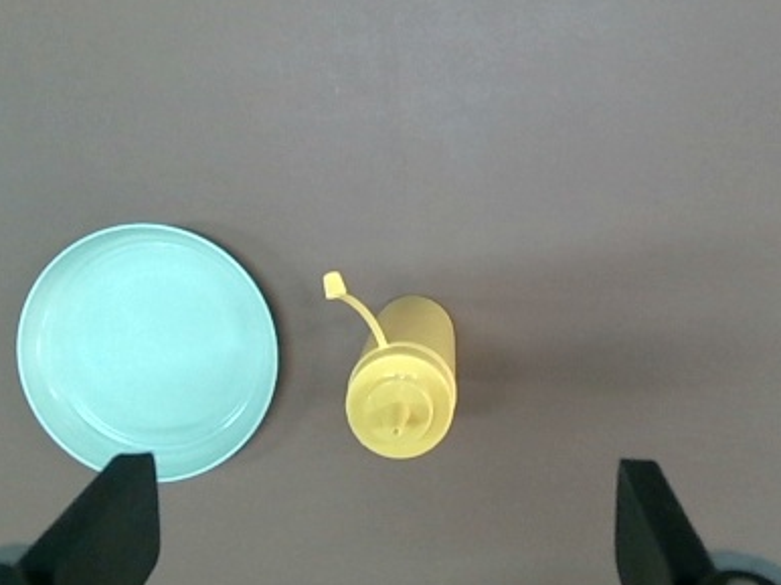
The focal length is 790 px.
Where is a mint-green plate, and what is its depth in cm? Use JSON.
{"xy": [146, 330], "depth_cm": 60.2}
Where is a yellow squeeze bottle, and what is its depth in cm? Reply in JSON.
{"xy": [403, 391], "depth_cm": 43.5}
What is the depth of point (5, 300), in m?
0.61
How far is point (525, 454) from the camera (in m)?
0.61
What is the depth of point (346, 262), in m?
0.60
